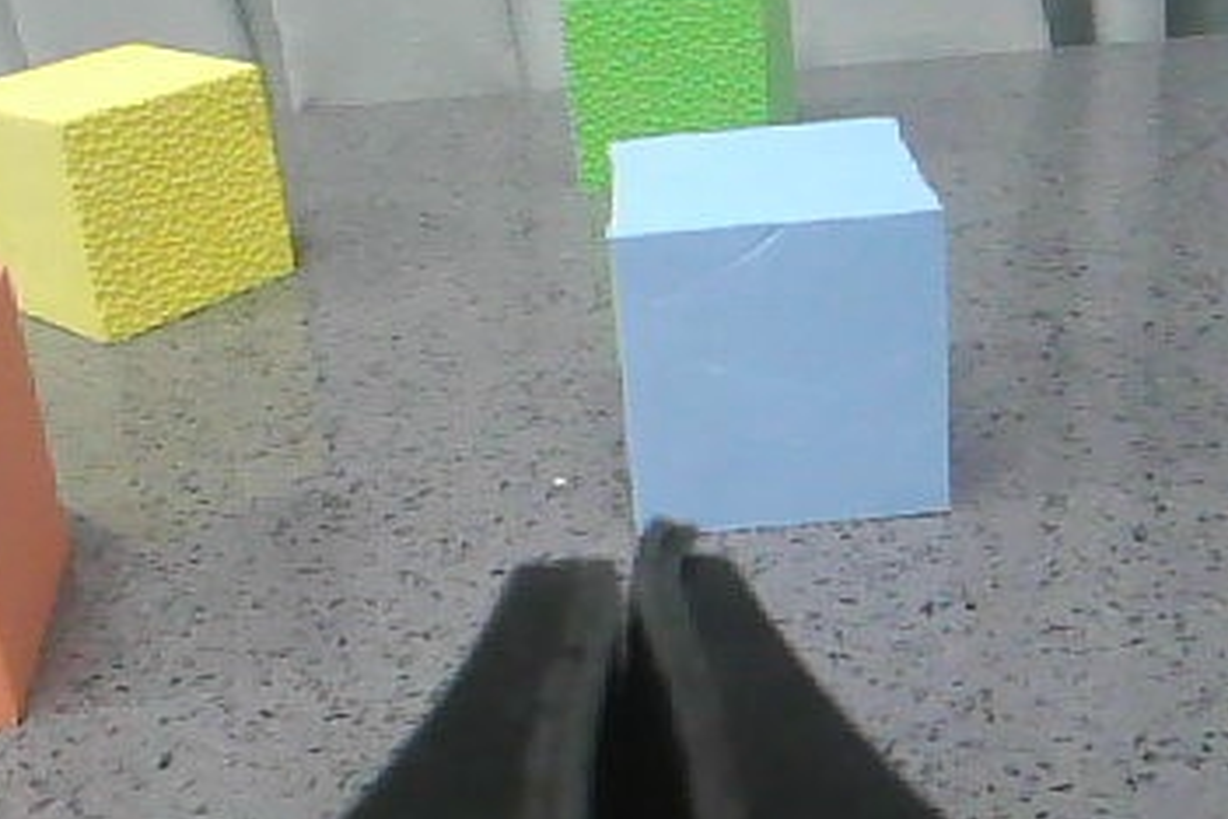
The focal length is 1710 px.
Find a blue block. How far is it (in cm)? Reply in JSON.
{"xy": [774, 253], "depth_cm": 30.3}
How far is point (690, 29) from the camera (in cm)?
49.6
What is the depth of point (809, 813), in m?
0.081
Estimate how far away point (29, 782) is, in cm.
27.1
